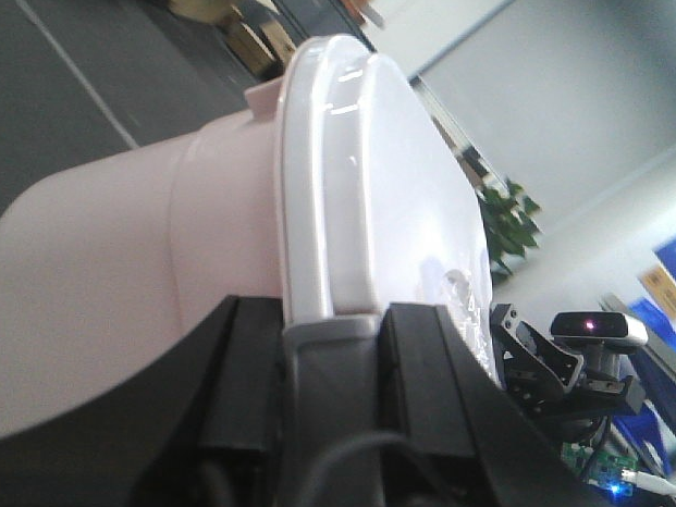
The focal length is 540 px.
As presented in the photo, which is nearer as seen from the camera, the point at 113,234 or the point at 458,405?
the point at 458,405

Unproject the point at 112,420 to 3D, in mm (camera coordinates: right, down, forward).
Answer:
(-29, 21, 70)

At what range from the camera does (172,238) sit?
0.135 meters

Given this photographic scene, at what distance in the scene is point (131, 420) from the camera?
0.071 m

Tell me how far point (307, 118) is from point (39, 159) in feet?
2.263

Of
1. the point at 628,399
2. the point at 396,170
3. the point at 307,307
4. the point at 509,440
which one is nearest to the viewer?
the point at 509,440

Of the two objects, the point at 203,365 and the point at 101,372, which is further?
the point at 101,372

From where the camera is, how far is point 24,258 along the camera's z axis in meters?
0.160

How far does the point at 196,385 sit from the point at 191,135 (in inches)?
3.82

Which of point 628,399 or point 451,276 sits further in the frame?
point 628,399

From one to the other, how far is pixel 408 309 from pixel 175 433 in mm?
51

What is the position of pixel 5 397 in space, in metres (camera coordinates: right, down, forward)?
(-0.098, 0.042, 0.160)

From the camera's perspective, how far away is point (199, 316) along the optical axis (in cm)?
12.9

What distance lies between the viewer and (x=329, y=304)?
0.336 feet

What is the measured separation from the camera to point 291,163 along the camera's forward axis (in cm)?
11.2

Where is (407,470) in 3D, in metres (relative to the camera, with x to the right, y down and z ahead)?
(0.010, 0.031, 0.079)

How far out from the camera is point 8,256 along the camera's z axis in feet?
0.536

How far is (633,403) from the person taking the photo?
0.421 meters

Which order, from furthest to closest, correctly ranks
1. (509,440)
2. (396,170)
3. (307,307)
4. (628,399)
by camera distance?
(628,399)
(396,170)
(307,307)
(509,440)

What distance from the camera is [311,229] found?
106 mm

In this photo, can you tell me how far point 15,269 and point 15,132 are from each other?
0.625 m
